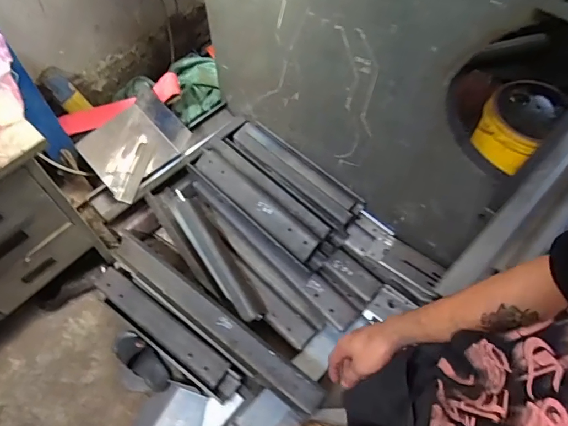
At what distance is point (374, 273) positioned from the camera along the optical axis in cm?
152.6

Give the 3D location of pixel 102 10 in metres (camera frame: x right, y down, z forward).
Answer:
(-0.726, -0.808, 1.660)

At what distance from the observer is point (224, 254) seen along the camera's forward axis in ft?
5.12

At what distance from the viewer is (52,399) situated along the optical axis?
1.41 meters

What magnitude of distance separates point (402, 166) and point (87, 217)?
4.050 feet

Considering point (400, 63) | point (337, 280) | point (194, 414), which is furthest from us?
point (337, 280)

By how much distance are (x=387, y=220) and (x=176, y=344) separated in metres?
0.83

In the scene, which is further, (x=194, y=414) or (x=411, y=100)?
(x=194, y=414)

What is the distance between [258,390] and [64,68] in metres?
1.44

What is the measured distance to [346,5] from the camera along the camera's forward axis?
1.04 metres

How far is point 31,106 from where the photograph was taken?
130.4 centimetres

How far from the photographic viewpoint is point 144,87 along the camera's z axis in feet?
5.65

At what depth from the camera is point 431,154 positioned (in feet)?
3.97

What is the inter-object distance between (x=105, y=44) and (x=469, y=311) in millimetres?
1781

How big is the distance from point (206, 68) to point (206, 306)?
108.6 cm

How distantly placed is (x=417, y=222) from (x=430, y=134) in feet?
1.19

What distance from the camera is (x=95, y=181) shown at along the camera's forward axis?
1693 mm

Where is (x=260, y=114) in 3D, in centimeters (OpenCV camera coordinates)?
(-9.2, -38.2, 165.8)

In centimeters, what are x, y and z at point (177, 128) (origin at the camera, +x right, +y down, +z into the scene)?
(-42.3, -33.6, 168.2)

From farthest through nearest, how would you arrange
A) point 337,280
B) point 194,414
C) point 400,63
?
point 337,280
point 194,414
point 400,63

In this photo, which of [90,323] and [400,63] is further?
[90,323]

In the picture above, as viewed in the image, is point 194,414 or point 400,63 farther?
point 194,414

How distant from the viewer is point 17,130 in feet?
3.29
